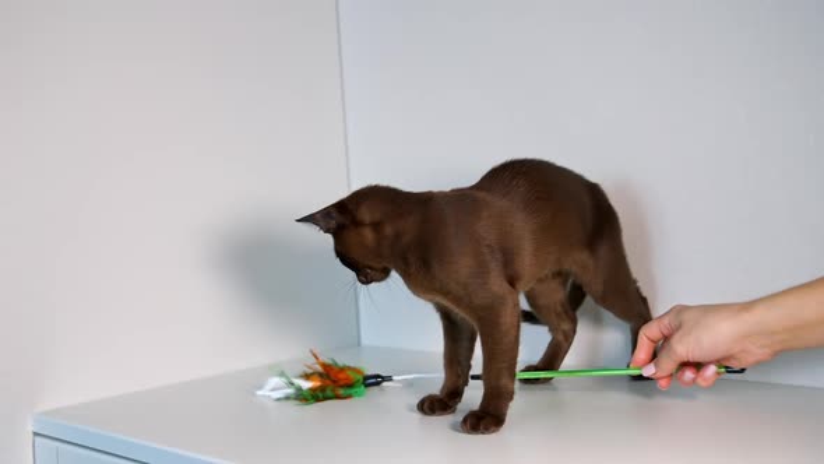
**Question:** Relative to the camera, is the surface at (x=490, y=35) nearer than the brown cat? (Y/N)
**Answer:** N

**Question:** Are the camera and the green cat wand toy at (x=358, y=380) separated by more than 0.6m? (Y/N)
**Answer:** Y

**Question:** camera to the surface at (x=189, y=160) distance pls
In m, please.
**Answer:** about 1.51m

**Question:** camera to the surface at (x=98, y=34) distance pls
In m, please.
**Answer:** about 1.42m

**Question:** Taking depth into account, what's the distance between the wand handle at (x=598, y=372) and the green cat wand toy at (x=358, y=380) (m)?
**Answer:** about 0.27m

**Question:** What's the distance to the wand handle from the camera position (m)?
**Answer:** about 1.26m

